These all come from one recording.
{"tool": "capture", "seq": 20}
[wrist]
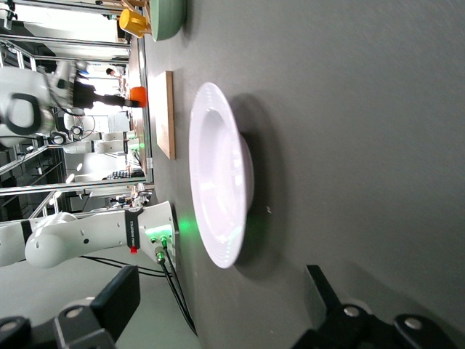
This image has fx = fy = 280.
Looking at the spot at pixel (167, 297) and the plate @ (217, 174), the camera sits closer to the plate @ (217, 174).
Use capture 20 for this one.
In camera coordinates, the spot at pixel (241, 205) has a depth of 9.6 in.
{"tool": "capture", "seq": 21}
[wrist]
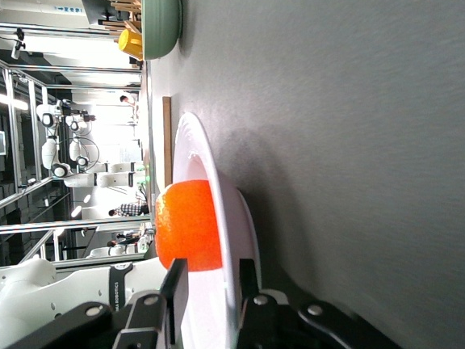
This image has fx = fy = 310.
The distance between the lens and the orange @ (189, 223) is 7.6 in.
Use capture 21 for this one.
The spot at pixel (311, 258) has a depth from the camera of 5.3 in.
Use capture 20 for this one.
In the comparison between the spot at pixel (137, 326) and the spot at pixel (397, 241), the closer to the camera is the spot at pixel (397, 241).
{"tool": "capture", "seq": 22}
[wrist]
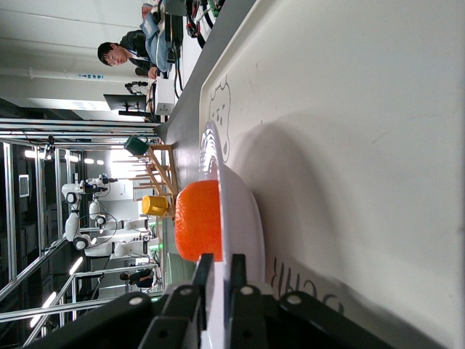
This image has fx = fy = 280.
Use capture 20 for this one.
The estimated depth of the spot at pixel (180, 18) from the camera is 21.1 in.
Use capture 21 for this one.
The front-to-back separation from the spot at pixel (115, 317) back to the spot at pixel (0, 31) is 64.6 in.
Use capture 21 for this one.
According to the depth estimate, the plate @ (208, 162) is 6.3 in from the camera.
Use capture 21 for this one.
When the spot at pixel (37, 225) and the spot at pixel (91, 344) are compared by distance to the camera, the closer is the spot at pixel (91, 344).
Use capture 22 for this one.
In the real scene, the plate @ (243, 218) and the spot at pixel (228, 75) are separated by 7.4 in, point to point.
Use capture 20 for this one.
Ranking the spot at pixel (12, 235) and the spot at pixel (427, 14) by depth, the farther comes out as the spot at pixel (12, 235).
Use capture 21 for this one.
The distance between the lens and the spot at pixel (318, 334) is 4.0 in.
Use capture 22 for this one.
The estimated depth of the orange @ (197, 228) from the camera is 7.7 in.
